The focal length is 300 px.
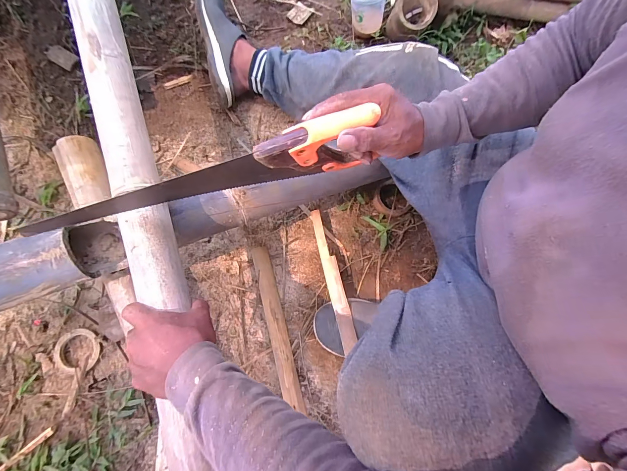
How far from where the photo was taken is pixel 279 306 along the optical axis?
610 mm

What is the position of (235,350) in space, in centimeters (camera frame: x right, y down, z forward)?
(-15.4, 22.9, 59.9)

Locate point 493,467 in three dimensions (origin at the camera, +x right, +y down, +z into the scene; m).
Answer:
(0.104, 0.135, 0.175)

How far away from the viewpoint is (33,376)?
0.590 m

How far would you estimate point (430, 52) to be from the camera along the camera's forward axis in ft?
1.577

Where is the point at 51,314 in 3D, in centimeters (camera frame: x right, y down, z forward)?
(-53.8, 16.2, 62.0)

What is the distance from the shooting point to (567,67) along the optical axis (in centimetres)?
30.6

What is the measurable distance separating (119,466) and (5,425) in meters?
0.232

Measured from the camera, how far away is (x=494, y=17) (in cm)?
72.6

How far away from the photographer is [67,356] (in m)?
0.598

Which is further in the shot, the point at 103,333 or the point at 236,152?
the point at 236,152

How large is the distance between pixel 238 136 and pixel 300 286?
37.1cm

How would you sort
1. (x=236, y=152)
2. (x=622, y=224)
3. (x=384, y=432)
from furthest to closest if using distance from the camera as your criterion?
(x=236, y=152)
(x=384, y=432)
(x=622, y=224)

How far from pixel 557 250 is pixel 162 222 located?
42.7 centimetres

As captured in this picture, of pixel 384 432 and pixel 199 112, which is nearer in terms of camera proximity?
pixel 384 432

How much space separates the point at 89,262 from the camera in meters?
0.512

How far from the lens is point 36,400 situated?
22.86 inches

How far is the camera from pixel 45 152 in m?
0.681

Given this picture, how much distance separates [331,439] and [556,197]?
0.265 meters

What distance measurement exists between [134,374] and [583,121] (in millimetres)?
480

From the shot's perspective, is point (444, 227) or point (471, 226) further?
point (444, 227)

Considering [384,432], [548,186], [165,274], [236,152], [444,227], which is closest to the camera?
[384,432]

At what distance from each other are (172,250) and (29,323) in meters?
0.467
